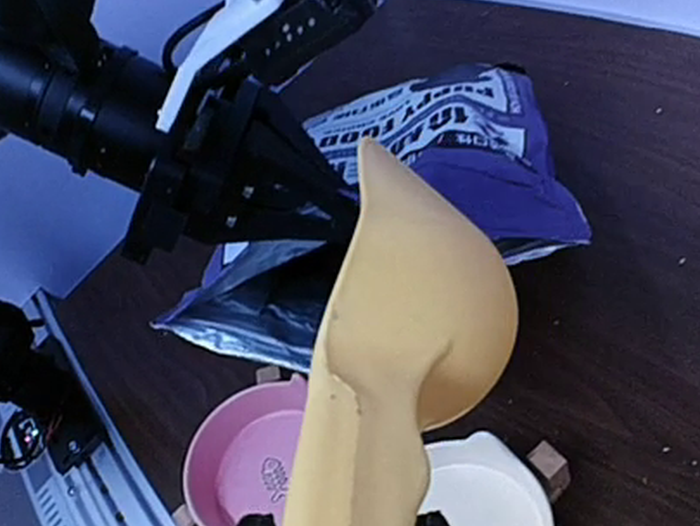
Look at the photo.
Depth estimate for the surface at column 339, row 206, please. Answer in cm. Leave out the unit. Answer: 26.4
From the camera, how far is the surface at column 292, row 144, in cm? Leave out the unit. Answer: 25.4
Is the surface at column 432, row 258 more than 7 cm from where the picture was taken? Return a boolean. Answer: True
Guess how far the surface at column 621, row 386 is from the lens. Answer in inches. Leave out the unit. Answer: 14.7
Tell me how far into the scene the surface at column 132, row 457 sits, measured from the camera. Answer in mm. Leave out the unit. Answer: 504
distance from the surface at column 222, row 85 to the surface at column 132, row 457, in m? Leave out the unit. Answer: 0.407
